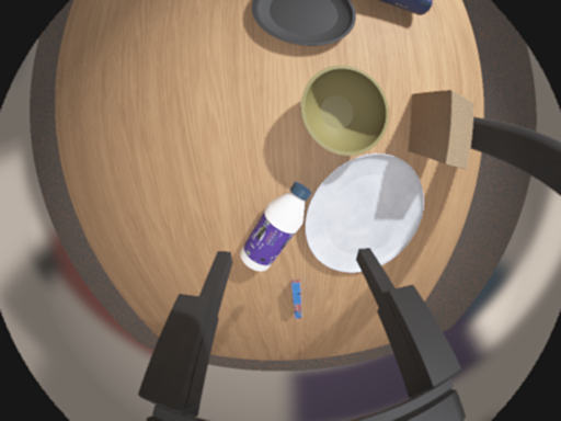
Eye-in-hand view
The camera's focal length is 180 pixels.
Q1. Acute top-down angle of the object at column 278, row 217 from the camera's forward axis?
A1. 29 deg

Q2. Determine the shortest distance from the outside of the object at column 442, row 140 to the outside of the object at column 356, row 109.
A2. 8.1 cm

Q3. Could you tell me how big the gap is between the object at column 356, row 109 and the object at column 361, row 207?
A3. 2.4 cm

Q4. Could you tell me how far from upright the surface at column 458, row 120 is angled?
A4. 90 deg

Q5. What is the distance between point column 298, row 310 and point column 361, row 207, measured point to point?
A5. 26.7 cm

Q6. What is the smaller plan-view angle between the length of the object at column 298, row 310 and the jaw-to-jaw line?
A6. 85 deg

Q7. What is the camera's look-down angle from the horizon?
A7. 64 deg

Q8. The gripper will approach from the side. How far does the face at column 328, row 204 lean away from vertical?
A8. 81 deg

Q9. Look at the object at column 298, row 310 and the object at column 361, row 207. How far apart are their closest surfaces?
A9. 7.3 cm

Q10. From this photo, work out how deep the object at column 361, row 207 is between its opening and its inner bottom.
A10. 1.4 cm

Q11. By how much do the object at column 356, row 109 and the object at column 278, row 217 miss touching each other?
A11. 6.4 cm

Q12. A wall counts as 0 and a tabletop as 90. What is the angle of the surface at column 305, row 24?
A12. 90 deg

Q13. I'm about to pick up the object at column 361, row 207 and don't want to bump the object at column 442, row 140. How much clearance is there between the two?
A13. 2.2 cm

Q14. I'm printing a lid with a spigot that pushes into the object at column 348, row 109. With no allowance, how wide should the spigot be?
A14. 10.9 cm

